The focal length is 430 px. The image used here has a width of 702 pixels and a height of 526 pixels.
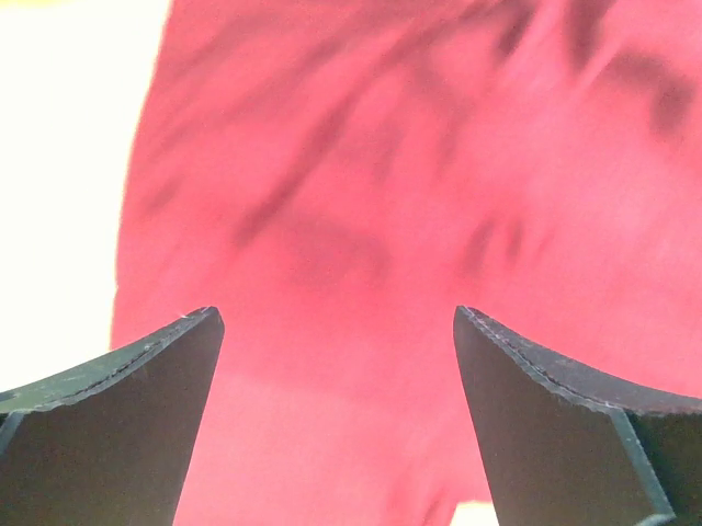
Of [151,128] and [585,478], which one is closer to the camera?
[585,478]

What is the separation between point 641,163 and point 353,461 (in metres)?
0.208

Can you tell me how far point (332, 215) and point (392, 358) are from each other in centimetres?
8.0

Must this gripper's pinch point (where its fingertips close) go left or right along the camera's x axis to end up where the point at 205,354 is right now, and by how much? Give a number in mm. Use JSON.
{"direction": "left", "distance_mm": 42}

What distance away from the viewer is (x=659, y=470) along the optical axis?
5.6 cm

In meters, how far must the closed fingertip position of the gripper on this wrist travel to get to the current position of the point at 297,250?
0.060

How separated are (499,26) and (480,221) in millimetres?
80

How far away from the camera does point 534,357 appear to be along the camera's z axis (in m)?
0.096

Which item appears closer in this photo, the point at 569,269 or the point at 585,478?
the point at 585,478

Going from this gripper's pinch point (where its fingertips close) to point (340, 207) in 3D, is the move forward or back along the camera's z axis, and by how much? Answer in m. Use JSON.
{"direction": "forward", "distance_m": 0.044}

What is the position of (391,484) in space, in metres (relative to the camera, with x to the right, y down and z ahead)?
(0.021, 0.125, 0.248)

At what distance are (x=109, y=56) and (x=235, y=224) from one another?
0.083 metres

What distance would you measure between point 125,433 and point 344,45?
0.156 meters

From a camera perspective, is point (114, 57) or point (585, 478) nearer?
point (585, 478)

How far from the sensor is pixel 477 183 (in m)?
0.191

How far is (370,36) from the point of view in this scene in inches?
6.71

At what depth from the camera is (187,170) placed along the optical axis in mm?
187

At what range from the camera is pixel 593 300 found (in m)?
0.211

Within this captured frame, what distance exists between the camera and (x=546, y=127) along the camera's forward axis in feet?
0.601

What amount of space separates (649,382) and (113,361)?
0.834 ft

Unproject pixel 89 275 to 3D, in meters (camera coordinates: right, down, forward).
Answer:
(-0.126, 0.003, 0.203)

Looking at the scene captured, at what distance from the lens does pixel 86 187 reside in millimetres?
189

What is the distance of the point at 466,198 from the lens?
0.193m

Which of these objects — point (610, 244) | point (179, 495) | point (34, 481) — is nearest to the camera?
point (34, 481)

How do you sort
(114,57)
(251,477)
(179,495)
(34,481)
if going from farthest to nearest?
(251,477)
(114,57)
(179,495)
(34,481)

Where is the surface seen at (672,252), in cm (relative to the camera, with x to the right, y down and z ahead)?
(15.3, -0.8, 20.3)

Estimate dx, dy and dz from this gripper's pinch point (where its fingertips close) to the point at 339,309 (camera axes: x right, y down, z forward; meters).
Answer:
(-0.001, 0.004, 0.061)
